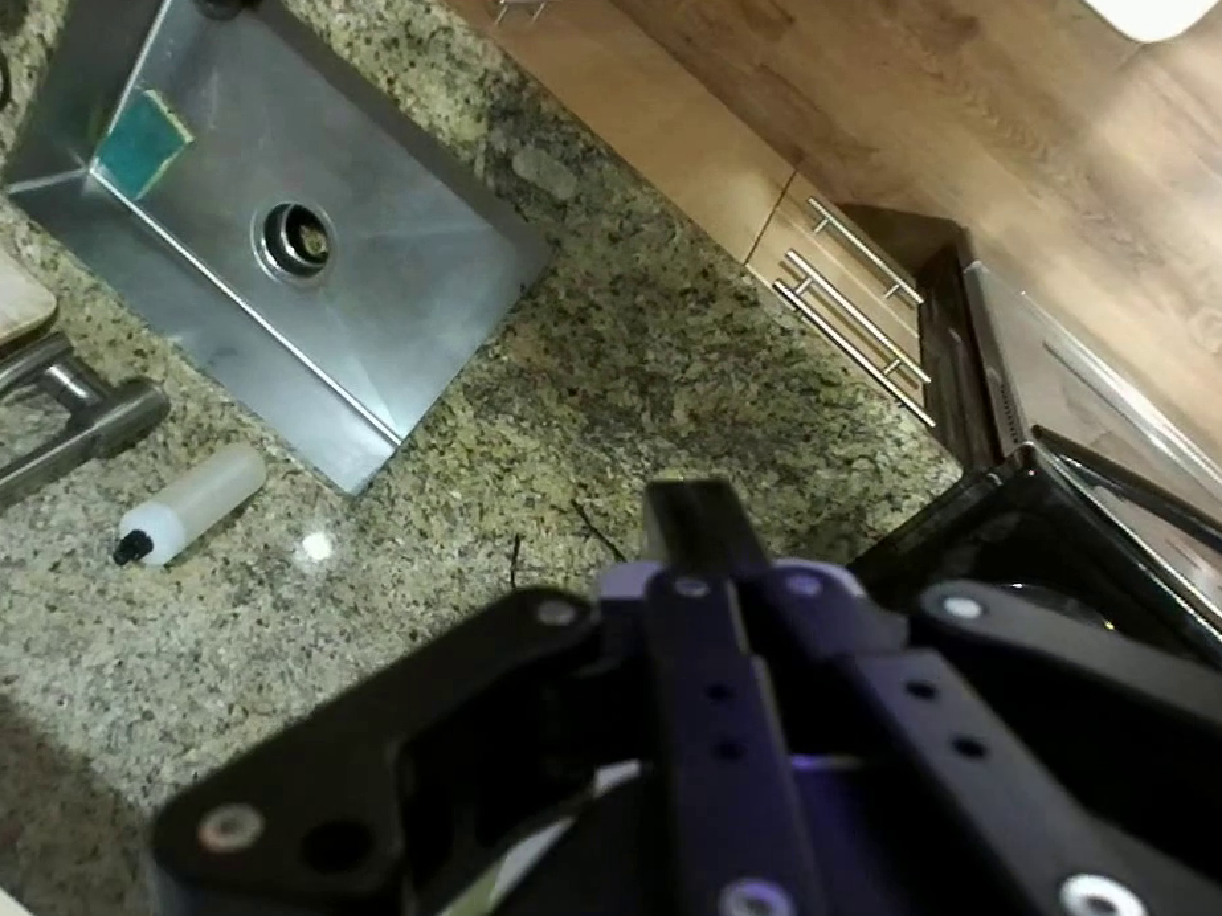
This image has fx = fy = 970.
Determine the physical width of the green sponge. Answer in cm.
7.6
